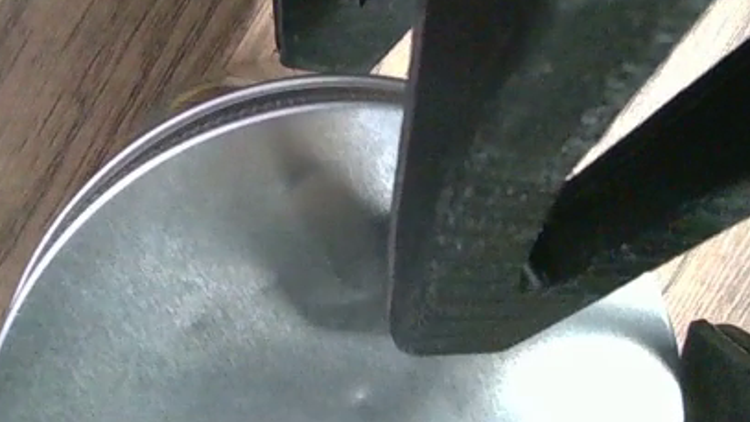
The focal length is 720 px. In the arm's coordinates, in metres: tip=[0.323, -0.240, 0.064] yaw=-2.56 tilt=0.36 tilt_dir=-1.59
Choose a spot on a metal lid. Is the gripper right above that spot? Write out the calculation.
Metal lid: pixel (199, 382)
Spot straight below the gripper: (349, 370)
Offset right in the image ≈ -0.019 m
Offset up in the image ≈ 0.007 m
Image right, in the arm's axes = (cos(yaw), sin(yaw)) = (cos(-2.56), sin(-2.56)) = (-0.836, -0.549)
Image up, in the arm's axes = (-sin(yaw), cos(yaw)) = (0.549, -0.836)
Move = offset right × image right + offset up × image up = -0.019 × (-0.836, -0.549) + 0.007 × (0.549, -0.836) = (0.020, 0.005) m
Goal = tip + move = (0.323, -0.240) + (0.020, 0.005) = (0.343, -0.235) m
Length of the move = √(0.020² + 0.005²) = 0.021 m
Lined up (within 0.02 m)? 0.021 ≥ 0.02, so no
